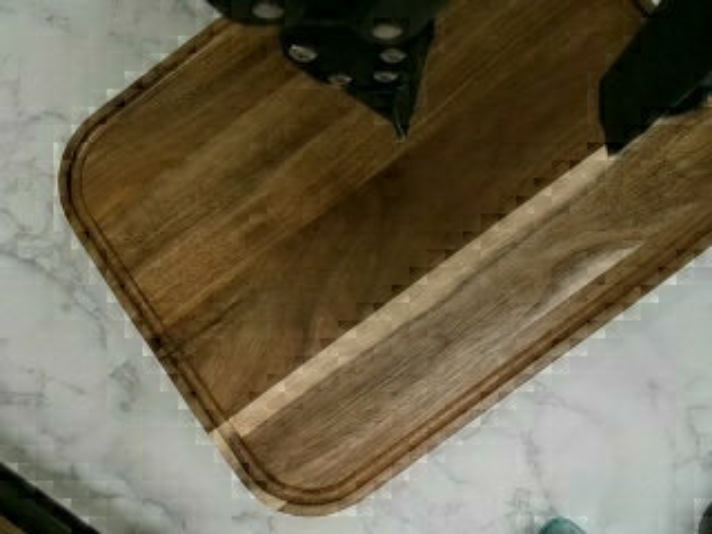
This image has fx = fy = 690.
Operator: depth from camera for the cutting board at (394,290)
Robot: Approx. 17 in
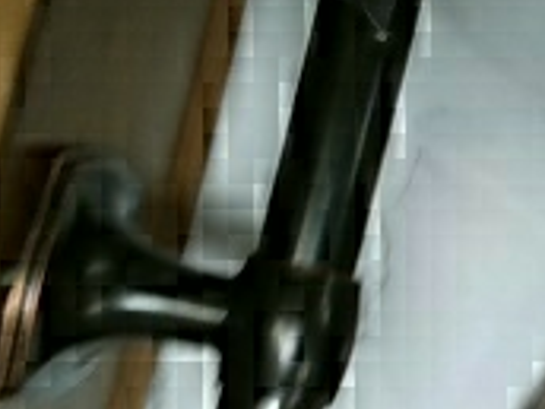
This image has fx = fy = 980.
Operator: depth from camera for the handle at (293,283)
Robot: Approx. 8 in
